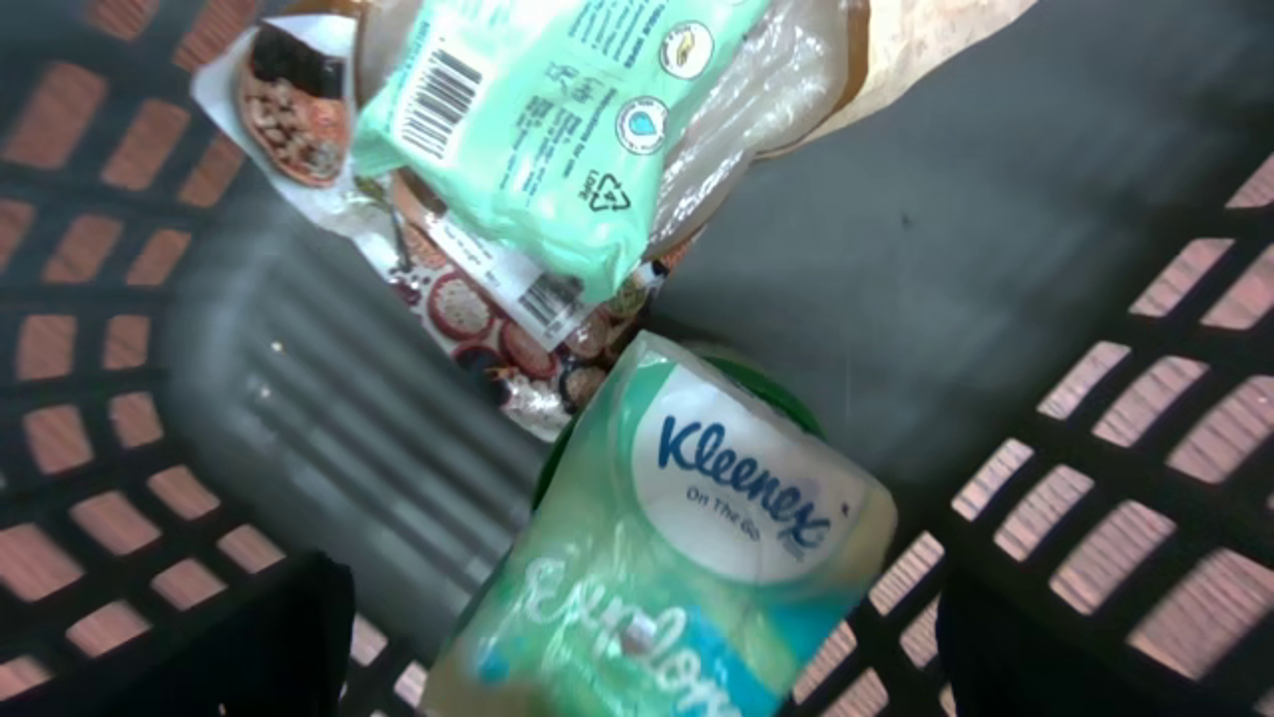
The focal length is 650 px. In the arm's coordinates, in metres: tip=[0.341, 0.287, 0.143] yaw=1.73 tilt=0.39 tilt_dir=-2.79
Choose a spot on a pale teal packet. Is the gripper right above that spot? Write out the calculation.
Pale teal packet: pixel (542, 96)
Going straight down, the gripper lands at: (636, 571)
Gap right in the picture ~ -0.029 m
Gap up in the picture ~ 0.092 m
Picture right, in the arm's axes = (cos(yaw), sin(yaw)) = (cos(1.73), sin(1.73)) = (-0.159, 0.987)
Picture up, in the arm's axes = (-sin(yaw), cos(yaw)) = (-0.987, -0.159)
Move = gap right * picture right + gap up * picture up = -0.029 * (-0.159, 0.987) + 0.092 * (-0.987, -0.159) = (-0.086, -0.043) m
Target = tip + move = (0.341, 0.287) + (-0.086, -0.043) = (0.255, 0.244) m
Length of the move = sqrt((-0.086)**2 + (-0.043)**2) = 0.096 m
Lined up (within 0.02 m)? 0.096 >= 0.02, so no
